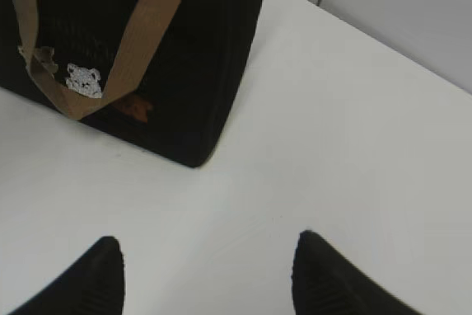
Would lining up on the bag at (148, 70) mean heading right? Answer: no
How much more forward travel do the fingers need to be level with the bag at (148, 70)? Tell me briefly. Answer: 0.245 meters ahead.
